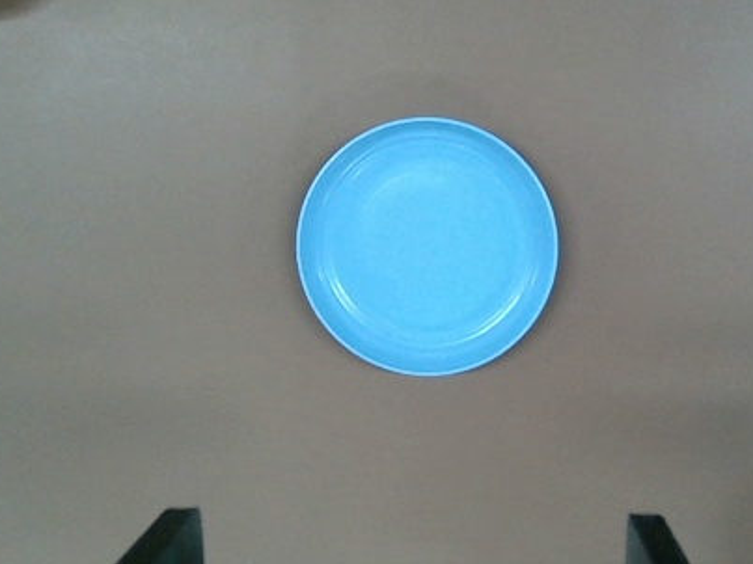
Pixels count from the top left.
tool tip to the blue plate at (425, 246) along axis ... 16.2 in.
